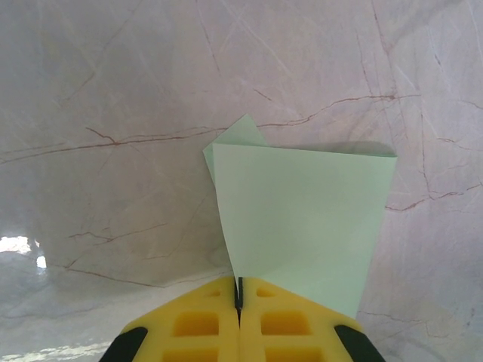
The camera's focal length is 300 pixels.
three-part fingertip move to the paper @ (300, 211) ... right 2.2 cm; up 1.5 cm; forward 2.4 cm
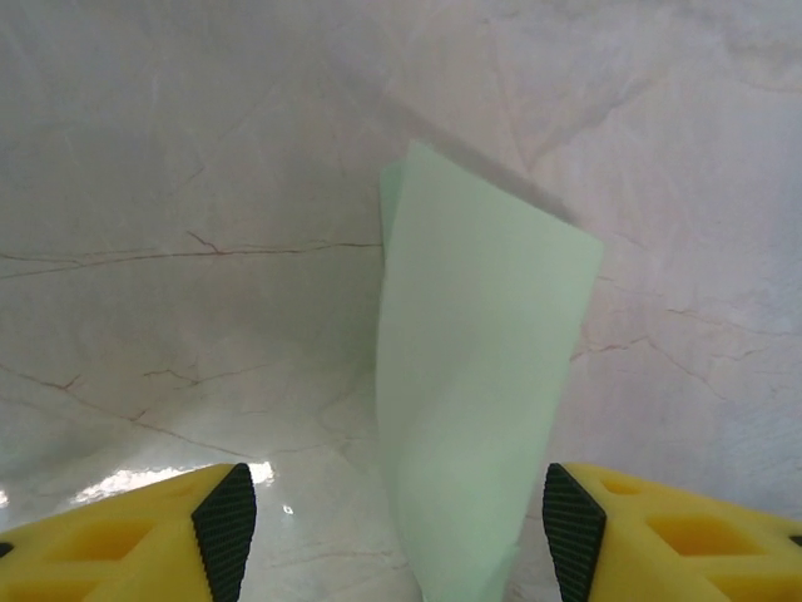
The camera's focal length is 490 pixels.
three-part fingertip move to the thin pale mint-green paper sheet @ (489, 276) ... right 2.7 cm; up 1.5 cm; forward 6.6 cm
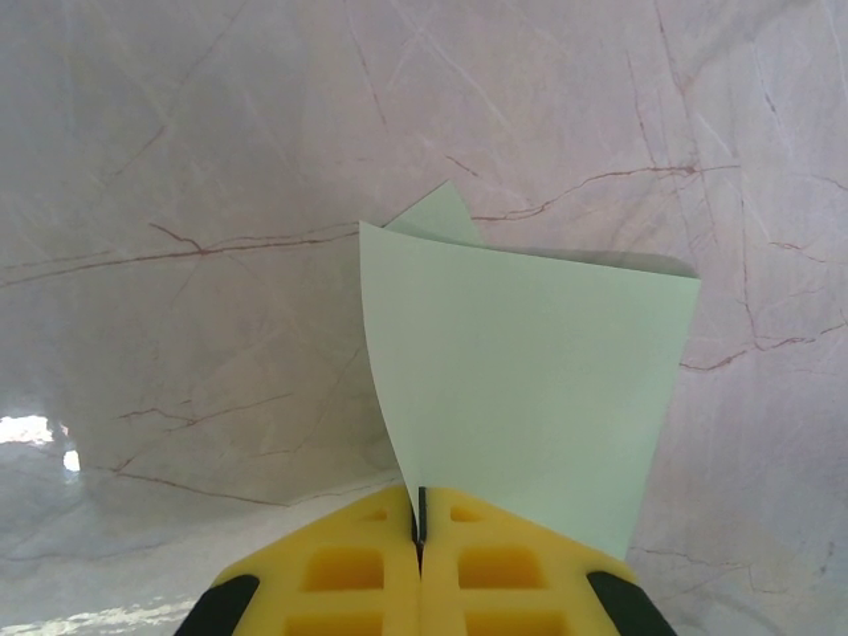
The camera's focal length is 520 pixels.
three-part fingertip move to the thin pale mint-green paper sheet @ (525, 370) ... right 2.2 cm; up 1.6 cm; forward 2.4 cm
